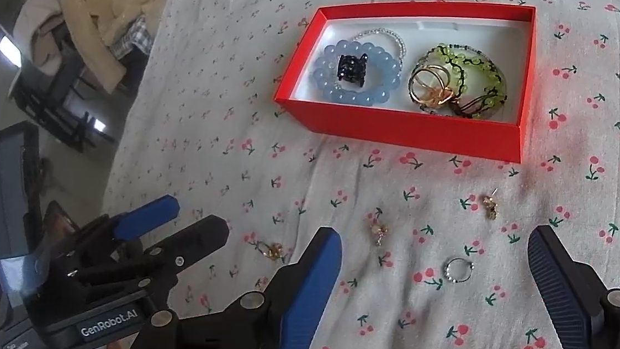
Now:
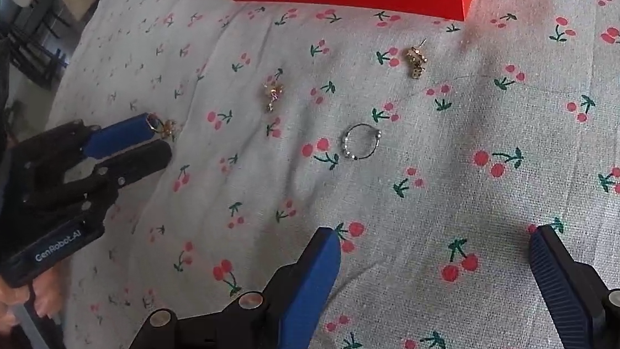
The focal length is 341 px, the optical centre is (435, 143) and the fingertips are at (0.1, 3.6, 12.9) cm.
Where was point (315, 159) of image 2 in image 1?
[425, 283]
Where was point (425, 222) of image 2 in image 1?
[509, 320]
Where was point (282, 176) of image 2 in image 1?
[399, 295]
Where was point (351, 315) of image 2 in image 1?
out of view
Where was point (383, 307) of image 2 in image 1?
out of view
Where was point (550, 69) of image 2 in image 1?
[587, 207]
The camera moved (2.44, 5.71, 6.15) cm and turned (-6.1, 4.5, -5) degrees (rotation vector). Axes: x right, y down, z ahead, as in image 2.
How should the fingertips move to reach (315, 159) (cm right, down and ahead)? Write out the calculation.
In image 1: (425, 283)
Lens distortion: too large to triangulate
Depth by eye ≈ 14.5 cm
Right of the camera ≈ -5.3 cm
Down from the camera ≈ 0.7 cm
Offset = (right, down, depth) - fingertips = (-5.3, 0.7, 14.5) - (0.1, 3.6, 12.9) = (-5.4, -2.9, 1.6) cm
If I closed now, would that point be between the fingertips? no
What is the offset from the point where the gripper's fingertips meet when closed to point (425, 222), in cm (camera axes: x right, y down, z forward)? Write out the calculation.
In image 1: (509, 320)
Lens distortion: too large to triangulate
Depth by eye ≈ 12.8 cm
Right of the camera = (x - centre x) × depth / focal length = (425 - 435) × 12.8 / 341 = -0.4 cm
Down from the camera = (y - centre y) × depth / focal length = (222 - 143) × 12.8 / 341 = 3.0 cm
Offset = (right, down, depth) - fingertips = (-0.4, 3.0, 12.8) - (0.1, 3.6, 12.9) = (-0.5, -0.6, -0.1) cm
If I closed now, would that point be between the fingertips? yes
